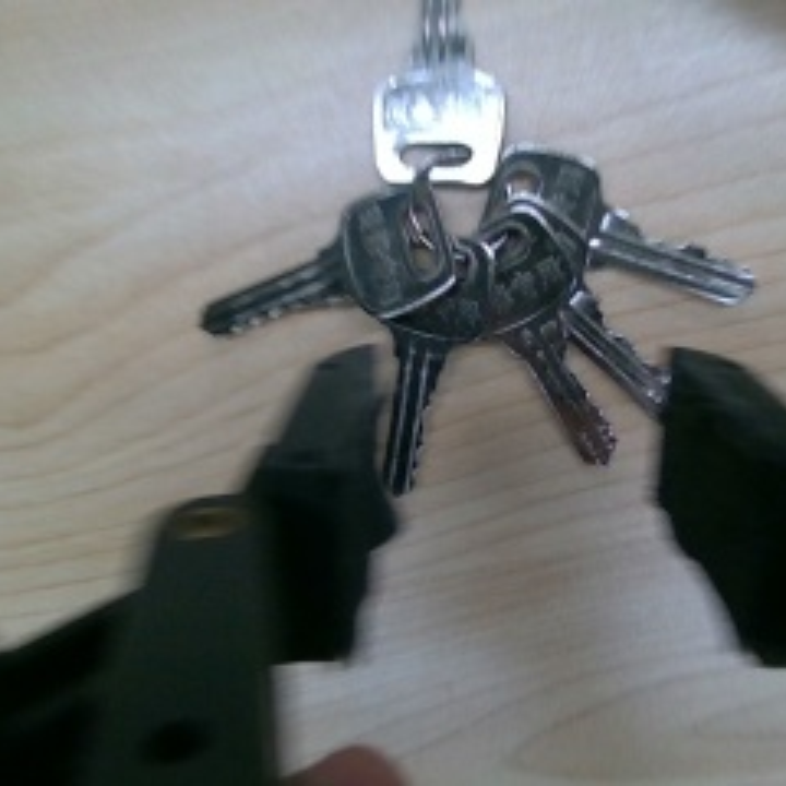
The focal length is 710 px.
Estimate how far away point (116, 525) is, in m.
0.147
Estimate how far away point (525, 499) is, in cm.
14.1
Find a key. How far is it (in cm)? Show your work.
Location: (440, 103)
Edges: (378, 93), (502, 93)
Apparent size = 502 - 378 = 124 px
Actual size ~ 2.3 cm
Distance = focal length * actual size / apparent size = 710 * 2.3 / 124 = 13.2 cm
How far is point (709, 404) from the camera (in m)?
0.088
